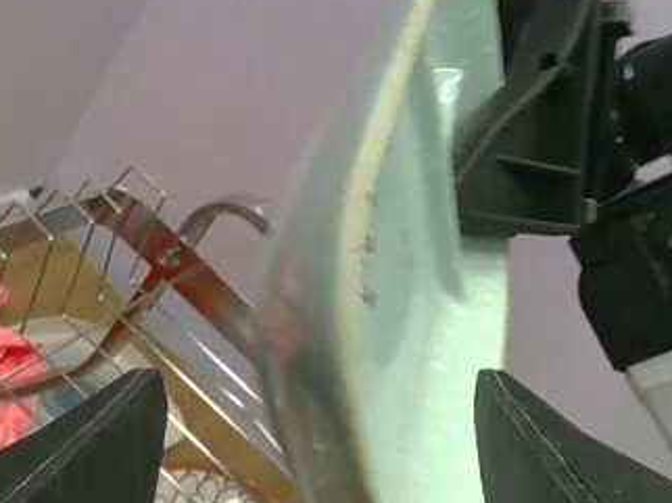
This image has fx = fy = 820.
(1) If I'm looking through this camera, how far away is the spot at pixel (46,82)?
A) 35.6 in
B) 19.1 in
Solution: A
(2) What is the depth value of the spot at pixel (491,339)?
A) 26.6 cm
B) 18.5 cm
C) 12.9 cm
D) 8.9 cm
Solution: A
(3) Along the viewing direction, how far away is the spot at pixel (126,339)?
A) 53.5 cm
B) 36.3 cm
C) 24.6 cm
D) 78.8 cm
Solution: A
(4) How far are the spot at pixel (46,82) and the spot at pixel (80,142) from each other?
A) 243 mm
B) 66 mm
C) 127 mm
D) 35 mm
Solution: C
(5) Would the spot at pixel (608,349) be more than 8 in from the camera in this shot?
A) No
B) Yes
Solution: B
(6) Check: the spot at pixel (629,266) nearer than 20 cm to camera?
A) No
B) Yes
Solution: A
